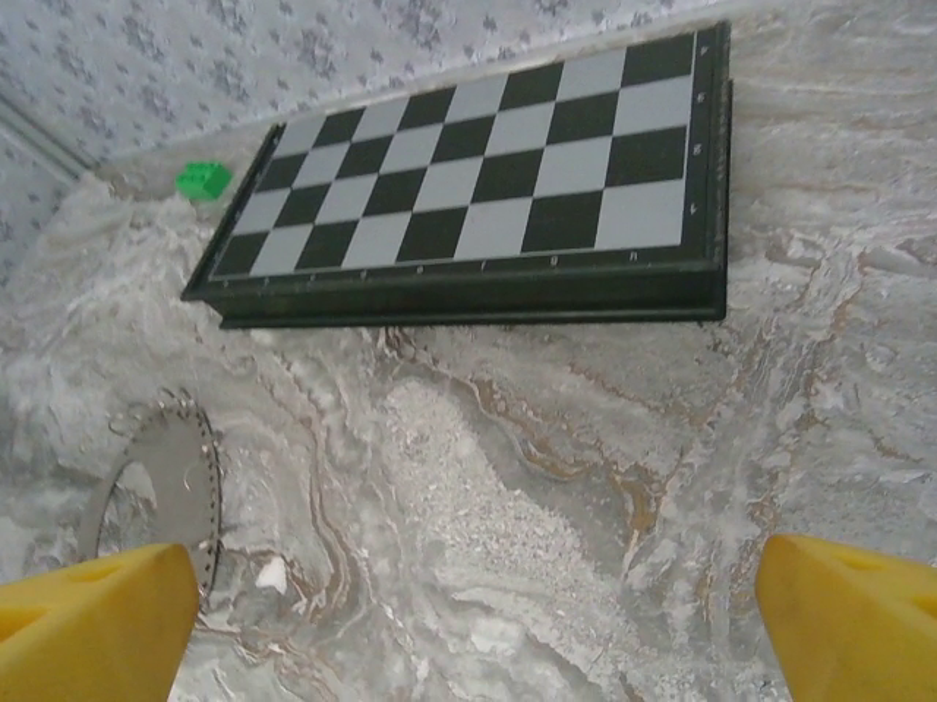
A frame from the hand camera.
Which is longer, physically speaking: the chessboard at pixel (554, 190) or the green block at pixel (202, 182)?
The chessboard.

In terms of the image's left and right, which way does the chessboard at pixel (554, 190) go to reach the green block at pixel (202, 182)?
Left.

Look at the green block at pixel (202, 182). Is the chessboard at pixel (554, 190) closer to the camera than that, or farther?
Closer.

